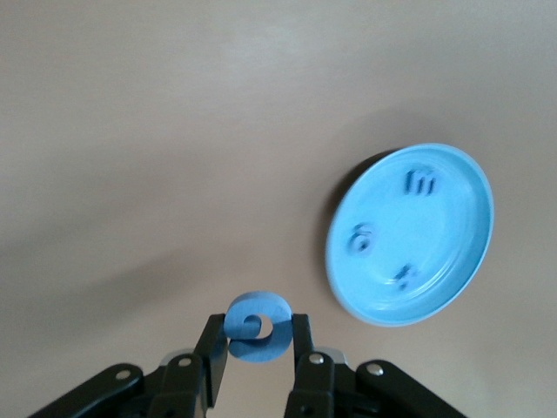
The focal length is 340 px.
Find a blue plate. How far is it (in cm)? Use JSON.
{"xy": [411, 230], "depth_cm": 36.8}
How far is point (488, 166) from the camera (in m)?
0.380
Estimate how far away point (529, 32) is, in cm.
34.9
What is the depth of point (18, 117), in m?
0.246
